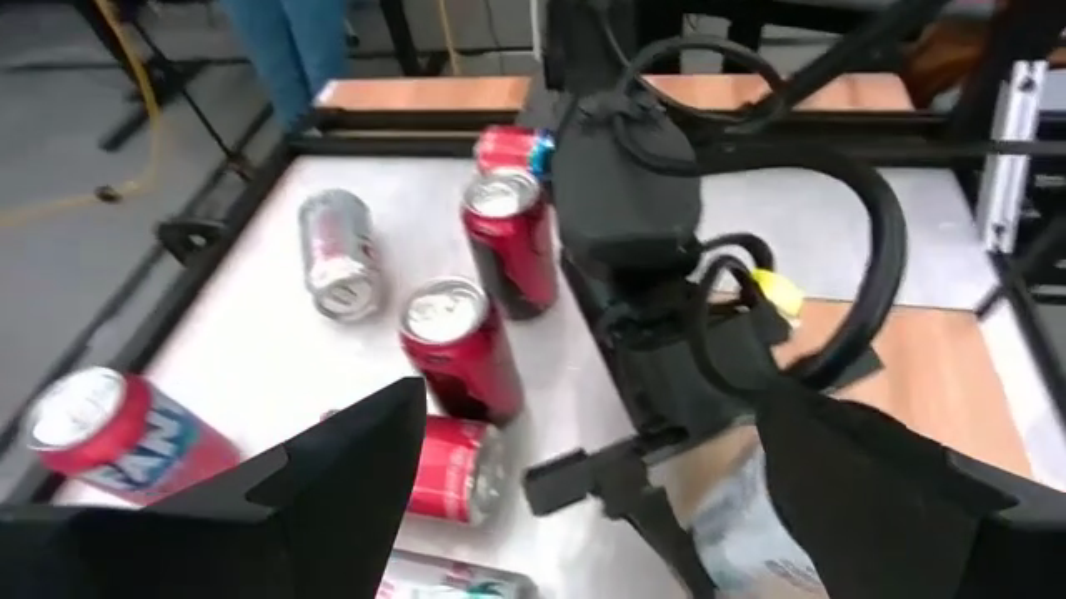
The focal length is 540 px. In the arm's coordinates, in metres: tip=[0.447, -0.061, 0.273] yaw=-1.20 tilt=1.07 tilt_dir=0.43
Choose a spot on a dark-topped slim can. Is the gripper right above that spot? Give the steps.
Dark-topped slim can: at (453, 335)
Spot straight below the gripper: below the image
Error right in the image ~ -0.075 m
Error up in the image ~ 0.136 m
Image right, in the arm's axes = (cos(yaw), sin(yaw)) = (cos(-1.20), sin(-1.20)) = (0.362, -0.932)
Image up, in the arm's axes = (-sin(yaw), cos(yaw)) = (0.932, 0.362)
Move = error right * image right + error up * image up = -0.075 * (0.362, -0.932) + 0.136 * (0.932, 0.362) = (0.100, 0.119) m
New position = tip + move = (0.447, -0.061) + (0.100, 0.119) = (0.547, 0.058) m
Length of the move = sqrt(0.100**2 + 0.119**2) = 0.155 m
Lined up (within 0.02 m)? 0.155 >= 0.02, so no
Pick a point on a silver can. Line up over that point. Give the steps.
Silver can: at (342, 273)
Spot straight below the gripper: below the image
Error right in the image ~ -0.195 m
Error up in the image ~ 0.256 m
Image right, in the arm's axes = (cos(yaw), sin(yaw)) = (cos(-1.20), sin(-1.20)) = (0.362, -0.932)
Image up, in the arm's axes = (-sin(yaw), cos(yaw)) = (0.932, 0.362)
Move = error right * image right + error up * image up = -0.195 * (0.362, -0.932) + 0.256 * (0.932, 0.362) = (0.168, 0.274) m
New position = tip + move = (0.447, -0.061) + (0.168, 0.274) = (0.615, 0.213) m
Length of the move = sqrt(0.168**2 + 0.274**2) = 0.321 m
Lined up before the move (within 0.02 m)? 0.321 >= 0.02, so no
